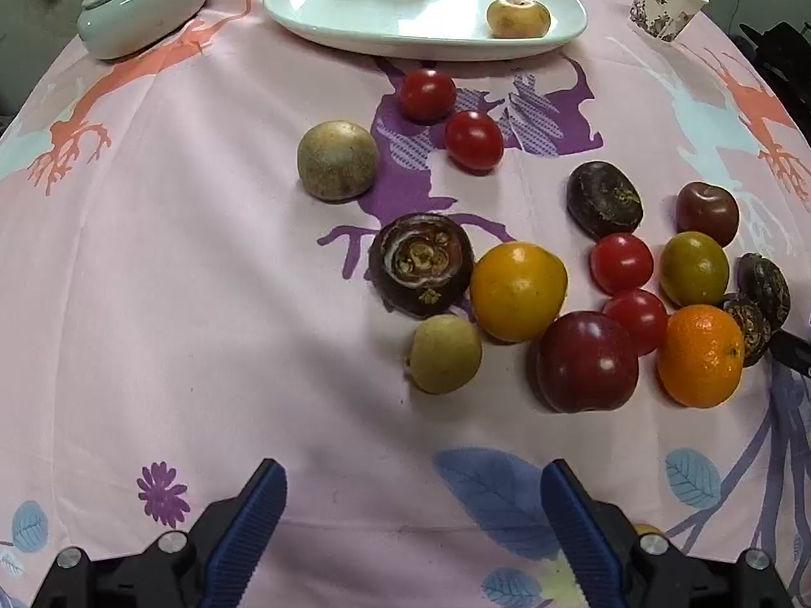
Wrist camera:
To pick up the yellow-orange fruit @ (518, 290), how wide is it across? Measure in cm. Just about 3.6 cm.
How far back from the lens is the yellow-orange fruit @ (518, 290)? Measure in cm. Roughly 13.7 cm.
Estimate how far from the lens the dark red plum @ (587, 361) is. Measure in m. Roughly 0.129 m from the viewpoint.
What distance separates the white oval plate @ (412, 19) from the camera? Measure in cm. Roughly 22.0 cm.
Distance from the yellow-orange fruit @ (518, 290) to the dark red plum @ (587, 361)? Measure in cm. About 3.5 cm.
